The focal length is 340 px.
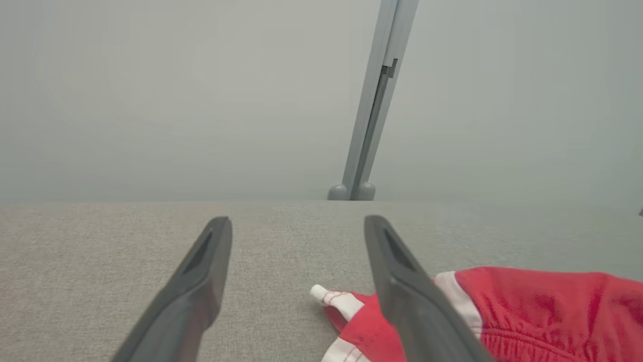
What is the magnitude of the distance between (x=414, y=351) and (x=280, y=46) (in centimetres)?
58.0

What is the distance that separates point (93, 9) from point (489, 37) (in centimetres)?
68.5

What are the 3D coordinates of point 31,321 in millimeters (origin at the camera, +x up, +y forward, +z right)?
(-92, 200, -189)

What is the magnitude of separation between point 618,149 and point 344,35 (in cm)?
81.1

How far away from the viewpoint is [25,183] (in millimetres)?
564

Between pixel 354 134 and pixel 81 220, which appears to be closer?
pixel 81 220

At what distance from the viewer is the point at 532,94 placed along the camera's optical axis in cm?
75.2

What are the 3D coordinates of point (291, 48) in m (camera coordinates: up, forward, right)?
(0.225, 0.585, -0.052)

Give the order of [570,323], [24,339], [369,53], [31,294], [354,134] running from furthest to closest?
[354,134] > [369,53] > [31,294] > [24,339] > [570,323]

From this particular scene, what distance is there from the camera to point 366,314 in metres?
0.21

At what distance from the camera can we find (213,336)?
0.694ft

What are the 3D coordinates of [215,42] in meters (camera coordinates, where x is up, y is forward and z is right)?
(0.224, 0.549, -0.172)

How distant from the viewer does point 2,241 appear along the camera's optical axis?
0.873 feet

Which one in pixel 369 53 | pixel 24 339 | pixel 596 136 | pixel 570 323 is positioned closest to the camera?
pixel 570 323

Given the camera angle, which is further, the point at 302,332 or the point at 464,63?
the point at 464,63

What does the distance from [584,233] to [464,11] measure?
1.418ft

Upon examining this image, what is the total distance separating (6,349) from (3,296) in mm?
52

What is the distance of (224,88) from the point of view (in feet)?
1.92

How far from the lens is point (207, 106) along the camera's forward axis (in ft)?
1.95

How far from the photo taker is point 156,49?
0.53 meters

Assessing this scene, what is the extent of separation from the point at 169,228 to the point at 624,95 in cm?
102.6

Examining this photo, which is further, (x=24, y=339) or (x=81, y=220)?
(x=81, y=220)

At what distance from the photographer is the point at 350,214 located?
39.6cm
